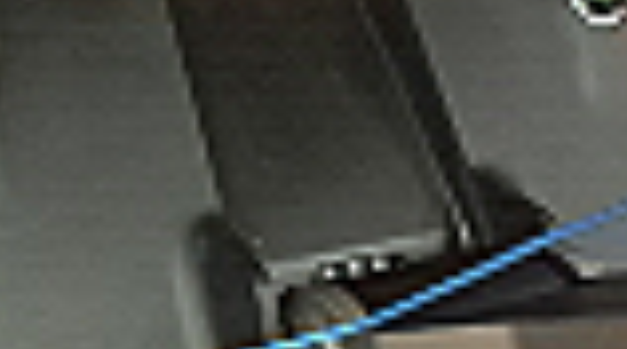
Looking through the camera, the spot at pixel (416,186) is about 56 cm away.
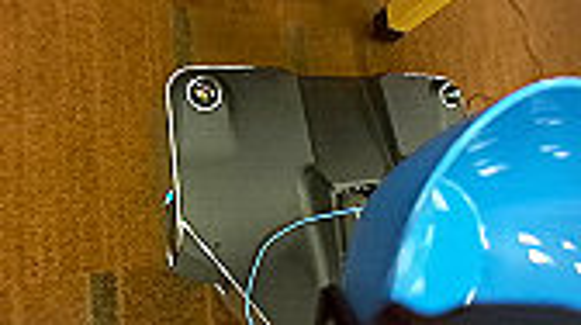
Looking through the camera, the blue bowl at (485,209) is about 18 cm away.
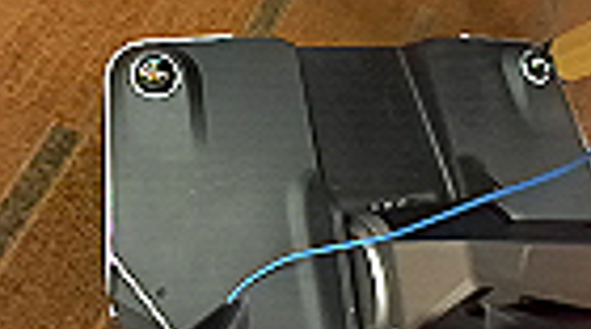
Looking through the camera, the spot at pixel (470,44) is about 55 cm away.
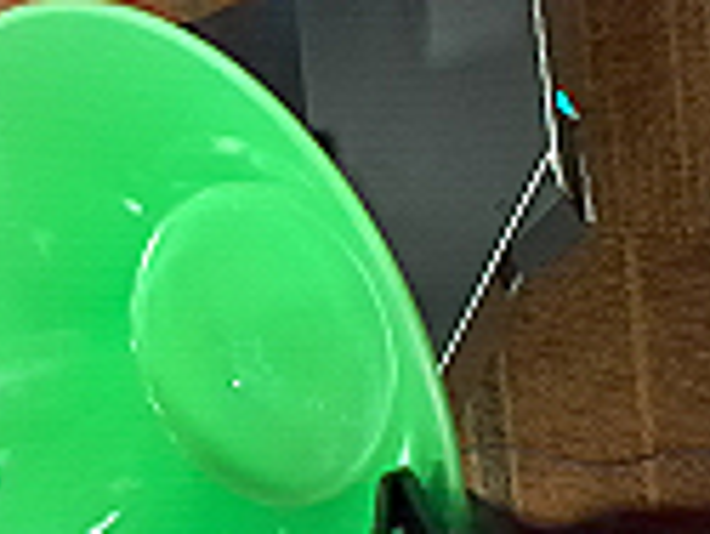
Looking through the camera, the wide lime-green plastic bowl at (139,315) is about 19 cm away.
